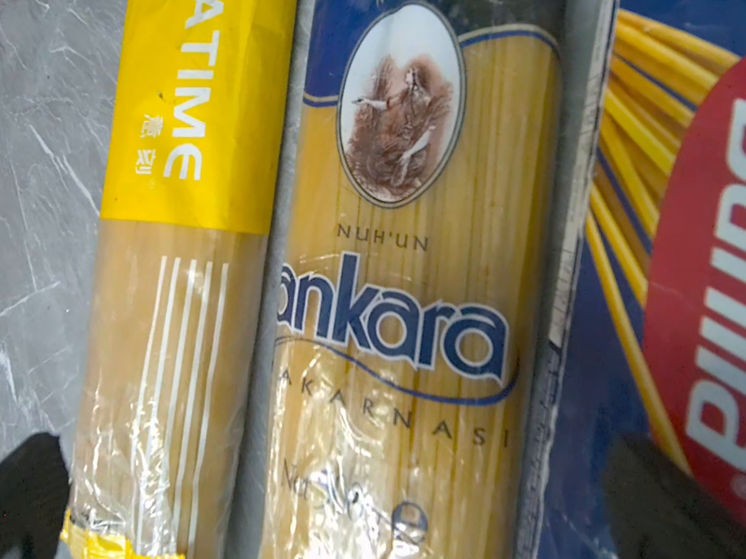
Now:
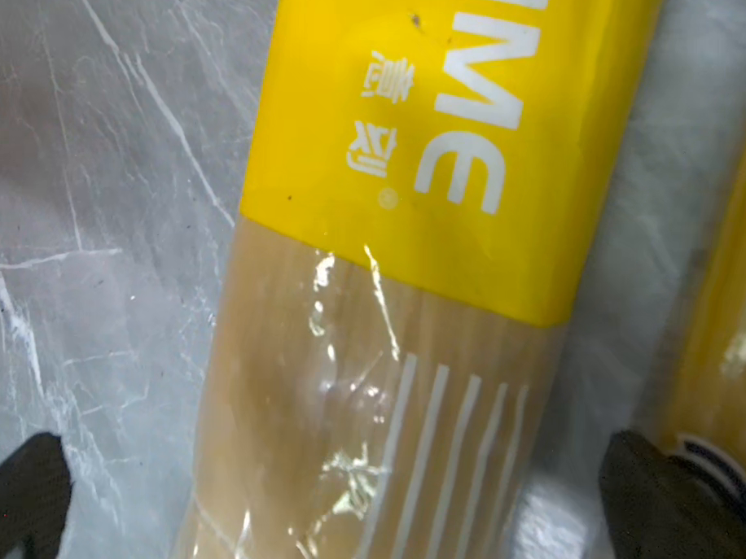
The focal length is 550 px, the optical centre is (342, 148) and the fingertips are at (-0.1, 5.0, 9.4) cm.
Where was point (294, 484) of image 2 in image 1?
[121, 347]
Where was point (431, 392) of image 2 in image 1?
[172, 272]
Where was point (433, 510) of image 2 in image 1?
[179, 333]
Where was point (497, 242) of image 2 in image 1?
[201, 192]
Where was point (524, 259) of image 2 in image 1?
[213, 198]
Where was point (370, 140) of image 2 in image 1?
[144, 158]
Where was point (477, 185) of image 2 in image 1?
[191, 168]
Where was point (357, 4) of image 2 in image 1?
[137, 93]
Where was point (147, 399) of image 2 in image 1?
[78, 375]
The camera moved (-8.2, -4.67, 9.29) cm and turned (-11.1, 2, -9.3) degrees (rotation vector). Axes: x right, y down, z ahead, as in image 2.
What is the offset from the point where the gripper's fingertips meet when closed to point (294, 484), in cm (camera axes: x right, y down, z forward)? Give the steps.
Match in image 1: (121, 347)
Lens distortion: small
With the camera's turn undone = (121, 347) rotated by (11.1, -2, 9.3) degrees = (88, 198)
Parallax in y = 198 − 484 = -286 px
Pixels from centre = 198 − 148 = 50 px
Depth = (focal length × move down − pixels from centre × move ahead) ÷ parallax = (550 × (-4.67) − 50 × 9.29) ÷ (-286) = (-2568.5 − 464.5) ÷ (-286) = -3033 ÷ (-286) = 10.6 cm
Right of the camera ≈ -0.9 cm
Down from the camera ≈ 6.1 cm
From the fingertips = (right, down, depth) − fingertips = (-0.9, 6.1, 10.6) − (-0.1, 5.0, 9.4) = (-0.8, 1.1, 1.2) cm
If I closed now, would that point be between the fingertips? maybe
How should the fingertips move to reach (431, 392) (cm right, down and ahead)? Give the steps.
Match in image 1: (172, 272)
Lens distortion: small
With the camera's turn undone = (172, 272) rotated by (11.1, -2, 9.3) degrees = (145, 134)
Parallax in x = 145 − 431 = -286 px
Pixels from centre = 145 − 342 = -197 px
Depth = (focal length × move right − pixels from centre × move ahead) ÷ parallax = (550 × (-8.2) − (-197) × 9.29) ÷ (-286) = (-4510 − (-1830.13)) ÷ (-286) = -2679.87 ÷ (-286) = 9.4 cm
Right of the camera ≈ 1.5 cm
Down from the camera ≈ 3.9 cm
From the fingertips = (right, down, depth) − fingertips = (1.5, 3.9, 9.4) − (-0.1, 5.0, 9.4) = (1.6, -1.1, 0.0) cm
If I closed now, would that point be between the fingertips? maybe
